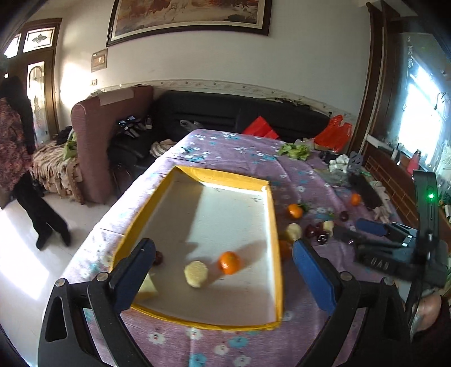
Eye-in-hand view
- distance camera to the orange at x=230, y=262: 0.231 m.
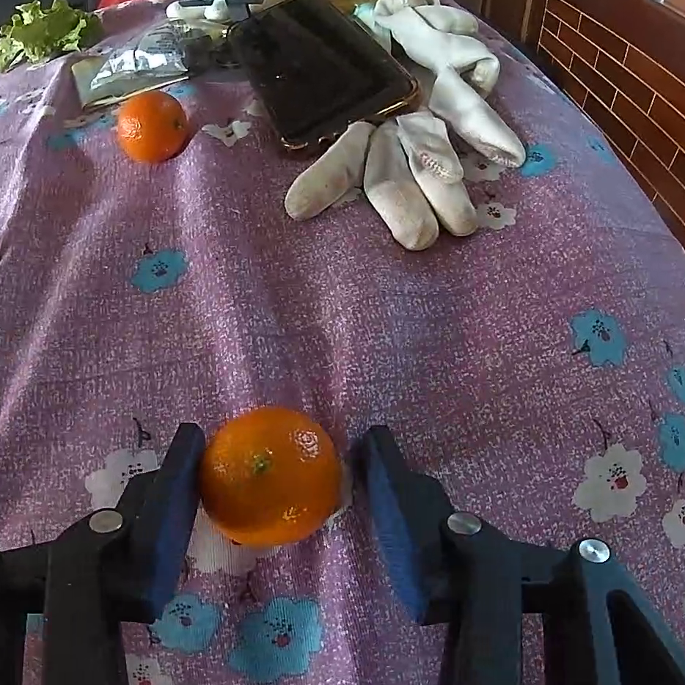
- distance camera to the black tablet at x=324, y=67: 0.220 m.
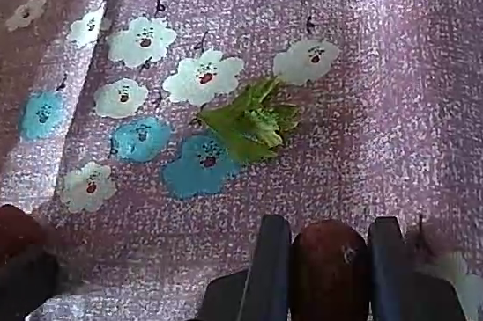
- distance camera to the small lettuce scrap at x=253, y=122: 0.161 m.
